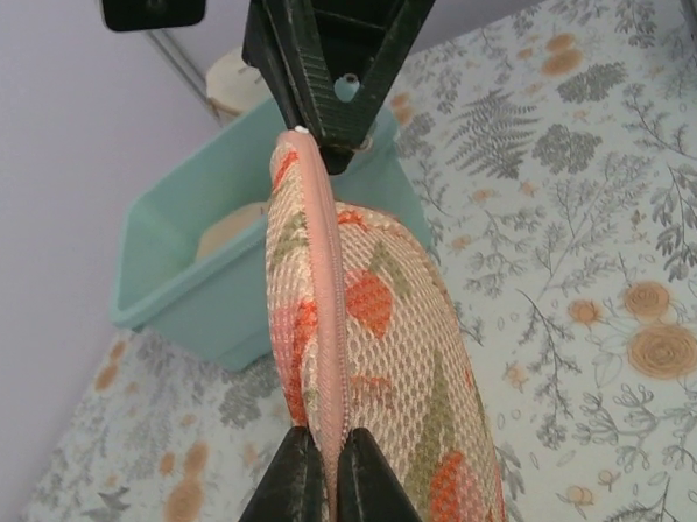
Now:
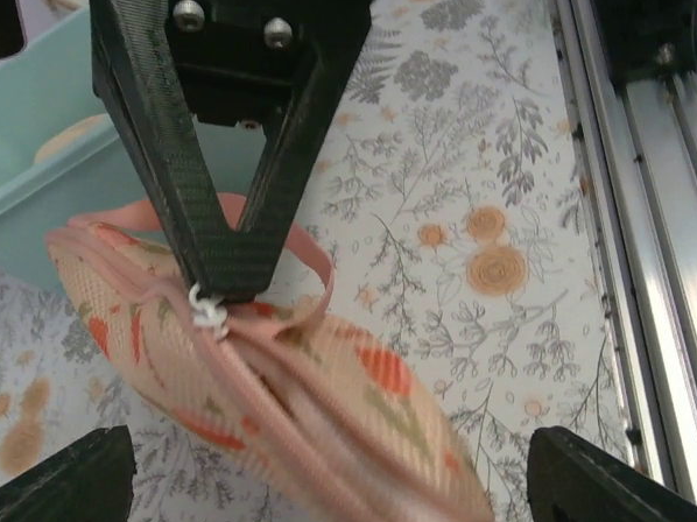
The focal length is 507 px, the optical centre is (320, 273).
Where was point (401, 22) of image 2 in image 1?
[536, 98]
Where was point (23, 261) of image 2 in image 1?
[193, 335]
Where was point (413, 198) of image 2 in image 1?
[561, 273]
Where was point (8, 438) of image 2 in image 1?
[172, 495]
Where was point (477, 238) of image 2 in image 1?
[637, 315]
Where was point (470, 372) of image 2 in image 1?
[640, 463]
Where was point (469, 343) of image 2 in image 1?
[636, 430]
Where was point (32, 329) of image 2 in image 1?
[193, 394]
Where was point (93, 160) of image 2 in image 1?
[256, 247]
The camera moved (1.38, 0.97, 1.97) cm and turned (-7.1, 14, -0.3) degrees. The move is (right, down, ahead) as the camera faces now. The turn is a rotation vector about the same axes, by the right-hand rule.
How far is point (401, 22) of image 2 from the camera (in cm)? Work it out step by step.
In image 1: (536, 98)
Lens distortion: small
Corrected for the turn = (536, 98) rotated by (7.1, -14, 0.3) degrees = (409, 40)
Shift in y = 40 − 22 = 18 px
Pixels from centre = 40 − 273 = -233 px
Depth = (focal length × move down − pixels from centre × move ahead) ÷ shift = (507 × 0.97 − (-233) × 1.97) ÷ 18 = (491.79 − (-459.01)) ÷ 18 = 950.8 ÷ 18 = 52.8 cm
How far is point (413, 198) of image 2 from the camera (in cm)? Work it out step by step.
In image 1: (561, 273)
Lens distortion: small
Corrected for the turn = (561, 273) rotated by (7.1, -14, 0.3) degrees = (424, 213)
Shift in y = 213 − 198 = 15 px
Pixels from centre = 213 − 273 = -60 px
Depth = (focal length × move down − pixels from centre × move ahead) ÷ shift = (507 × 0.97 − (-60) × 1.97) ÷ 15 = (491.79 − (-118.2)) ÷ 15 = 609.99 ÷ 15 = 40.7 cm
